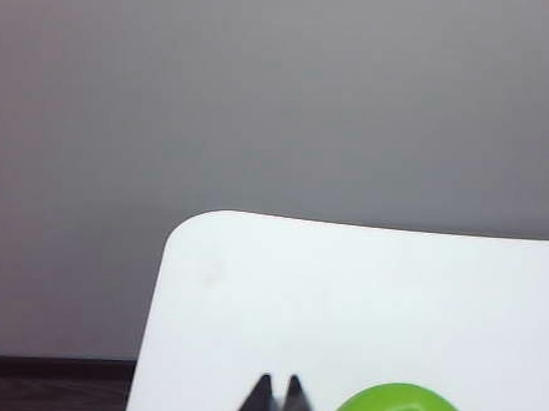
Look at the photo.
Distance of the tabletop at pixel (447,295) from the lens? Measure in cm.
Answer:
43.7cm
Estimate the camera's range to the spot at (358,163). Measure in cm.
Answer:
85.1cm
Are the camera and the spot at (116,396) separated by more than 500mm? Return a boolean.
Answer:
true
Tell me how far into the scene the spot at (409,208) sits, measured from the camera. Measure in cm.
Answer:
90.1cm
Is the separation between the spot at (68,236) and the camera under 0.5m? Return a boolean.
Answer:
false
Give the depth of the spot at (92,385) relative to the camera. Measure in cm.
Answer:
116.9cm
